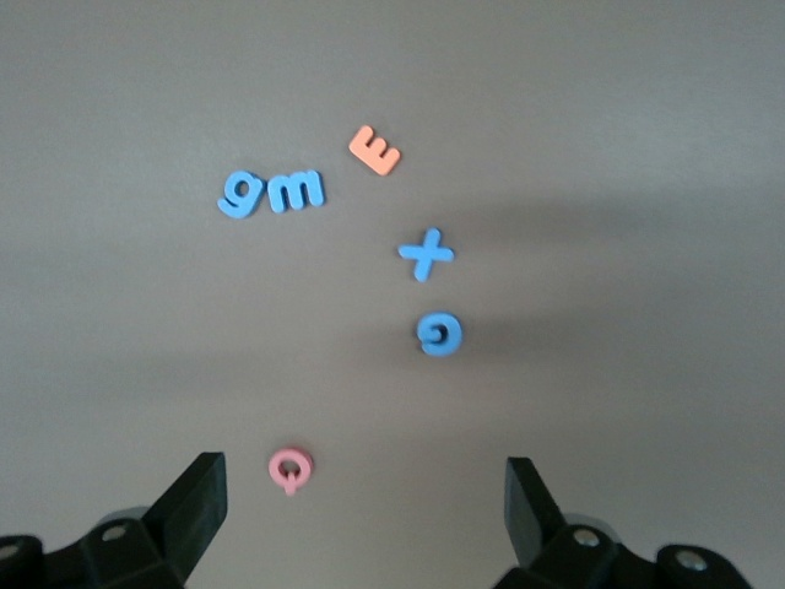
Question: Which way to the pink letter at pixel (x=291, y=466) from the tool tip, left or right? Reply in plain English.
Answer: I'd say left.

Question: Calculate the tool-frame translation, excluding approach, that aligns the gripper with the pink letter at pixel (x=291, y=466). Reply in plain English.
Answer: Move the gripper 7.4 centimetres left and 8.9 centimetres down.

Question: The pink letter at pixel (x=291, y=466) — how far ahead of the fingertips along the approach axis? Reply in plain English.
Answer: Around 20.6 centimetres to go.

